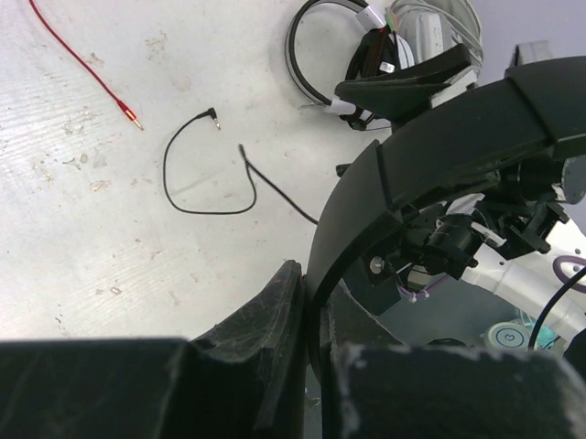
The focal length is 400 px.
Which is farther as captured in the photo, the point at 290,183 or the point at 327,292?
the point at 290,183

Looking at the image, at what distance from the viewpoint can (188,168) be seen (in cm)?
50.4

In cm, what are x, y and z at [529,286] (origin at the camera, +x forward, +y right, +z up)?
(48.3, 30.5, -8.7)

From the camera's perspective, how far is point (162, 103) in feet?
1.579

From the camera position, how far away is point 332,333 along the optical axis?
80mm

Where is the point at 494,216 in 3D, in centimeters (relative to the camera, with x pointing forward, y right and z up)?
(41.1, 21.9, 0.4)

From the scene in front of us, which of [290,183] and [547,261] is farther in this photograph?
[290,183]

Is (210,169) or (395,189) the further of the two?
(210,169)

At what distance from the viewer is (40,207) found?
17.20 inches

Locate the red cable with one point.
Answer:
[87,69]

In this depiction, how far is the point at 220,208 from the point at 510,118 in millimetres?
479

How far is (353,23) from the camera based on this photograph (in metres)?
0.593

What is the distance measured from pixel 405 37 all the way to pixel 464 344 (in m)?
0.566

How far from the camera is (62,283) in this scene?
1.490 ft

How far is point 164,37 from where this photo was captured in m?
0.474

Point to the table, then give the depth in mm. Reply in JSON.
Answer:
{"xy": [206, 187], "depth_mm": 517}

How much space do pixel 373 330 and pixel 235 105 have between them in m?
0.482

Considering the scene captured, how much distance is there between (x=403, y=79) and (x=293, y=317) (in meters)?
0.321

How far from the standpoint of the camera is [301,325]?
10.7 centimetres
